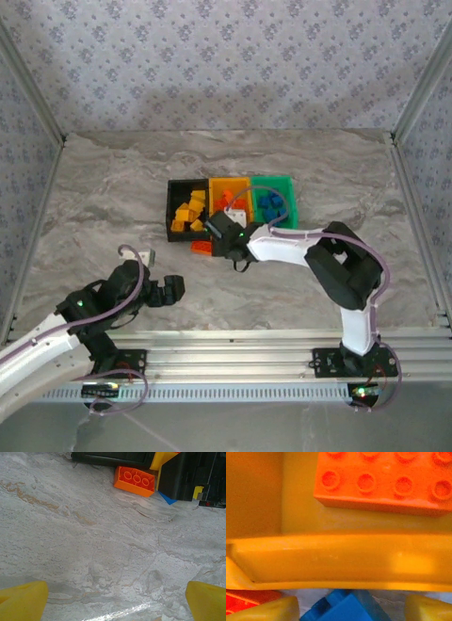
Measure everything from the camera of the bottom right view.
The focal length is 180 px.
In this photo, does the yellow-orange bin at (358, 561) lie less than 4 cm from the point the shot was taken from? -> Nope.
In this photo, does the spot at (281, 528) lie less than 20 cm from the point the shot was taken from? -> Yep.
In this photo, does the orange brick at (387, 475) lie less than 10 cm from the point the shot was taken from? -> Yep.
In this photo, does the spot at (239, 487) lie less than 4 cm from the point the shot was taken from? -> Nope.
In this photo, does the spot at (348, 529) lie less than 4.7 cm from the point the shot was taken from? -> Nope.
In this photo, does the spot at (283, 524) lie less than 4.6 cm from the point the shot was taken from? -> Nope.
